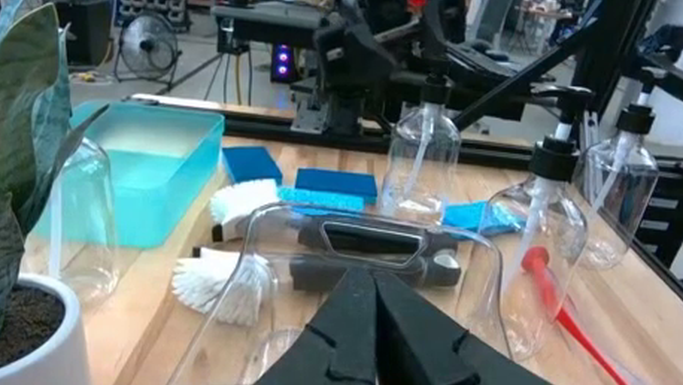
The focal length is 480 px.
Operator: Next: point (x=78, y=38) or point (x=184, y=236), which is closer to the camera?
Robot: point (x=184, y=236)
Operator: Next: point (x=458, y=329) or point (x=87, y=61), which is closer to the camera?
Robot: point (x=458, y=329)
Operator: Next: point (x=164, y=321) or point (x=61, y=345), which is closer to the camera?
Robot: point (x=61, y=345)
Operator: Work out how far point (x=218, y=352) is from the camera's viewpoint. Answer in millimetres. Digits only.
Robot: 372
